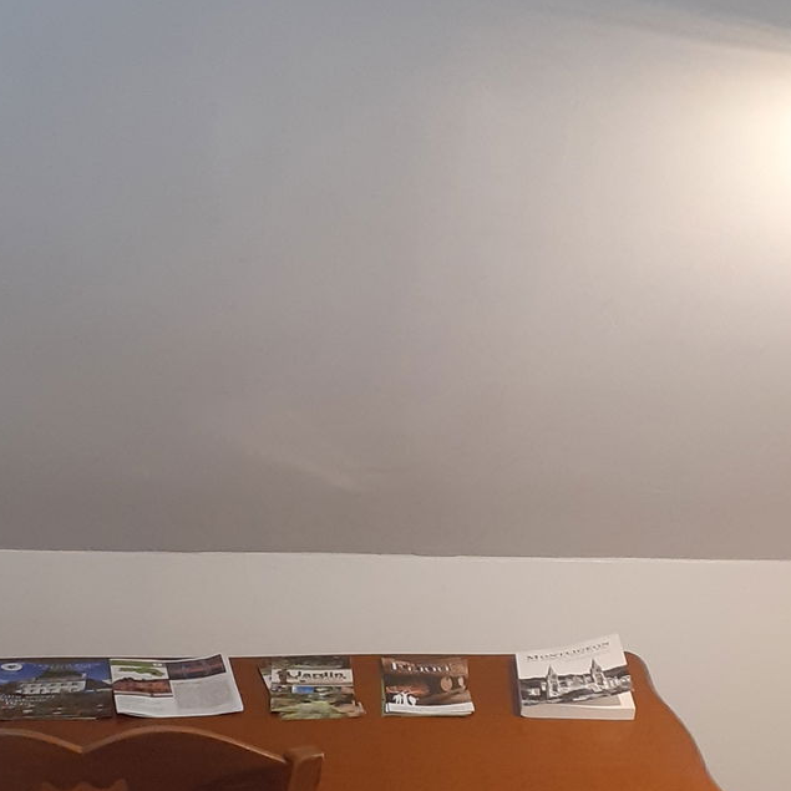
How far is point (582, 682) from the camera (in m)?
2.530
